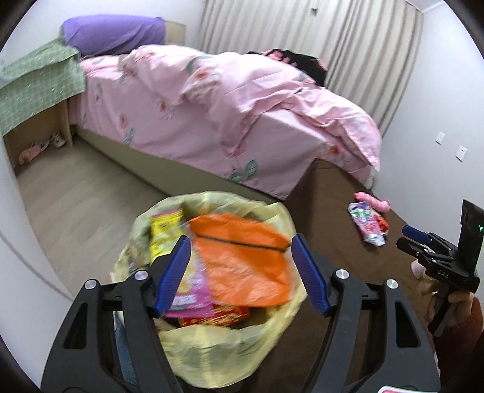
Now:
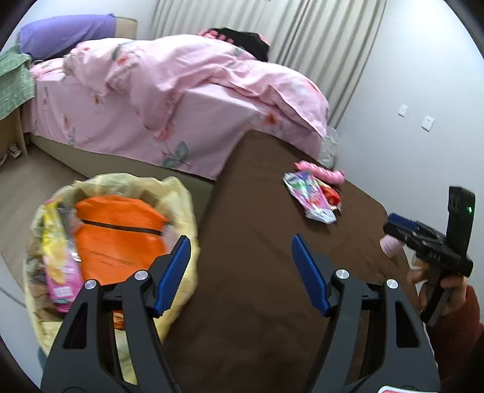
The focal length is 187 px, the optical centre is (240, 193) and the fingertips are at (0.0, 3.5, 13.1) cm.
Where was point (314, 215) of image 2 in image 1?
[370, 240]
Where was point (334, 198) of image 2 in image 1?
[384, 226]
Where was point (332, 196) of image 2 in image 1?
[383, 224]
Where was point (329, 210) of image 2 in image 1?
[380, 236]
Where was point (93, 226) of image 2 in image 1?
[208, 241]
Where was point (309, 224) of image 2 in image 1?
[365, 246]
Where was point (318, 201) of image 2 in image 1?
[373, 228]
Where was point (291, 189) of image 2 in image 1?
[353, 216]
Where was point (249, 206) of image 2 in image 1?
[329, 230]
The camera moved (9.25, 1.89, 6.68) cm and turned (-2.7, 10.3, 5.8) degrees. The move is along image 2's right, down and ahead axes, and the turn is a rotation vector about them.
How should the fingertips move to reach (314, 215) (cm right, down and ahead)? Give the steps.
Match in image 1: (370, 240)
Lens distortion: too large to triangulate
Depth by eye ≈ 26.3 cm
Right of the camera ≈ 11.2 cm
Down from the camera ≈ 3.4 cm
Offset = (right, down, depth) − fingertips = (11.2, 3.4, 26.3) − (0.0, 3.5, 13.1) = (11.2, -0.1, 13.2) cm
Between the fingers? no
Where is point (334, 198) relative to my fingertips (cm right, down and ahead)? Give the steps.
Match in image 1: (384, 226)
Lens distortion: too large to triangulate
Depth by eye ≈ 30.1 cm
Right of the camera ≈ 16.7 cm
Down from the camera ≈ 0.9 cm
Offset = (right, down, depth) − fingertips = (16.7, 0.9, 30.1) − (0.0, 3.5, 13.1) = (16.7, -2.6, 17.0) cm
Between the fingers? no
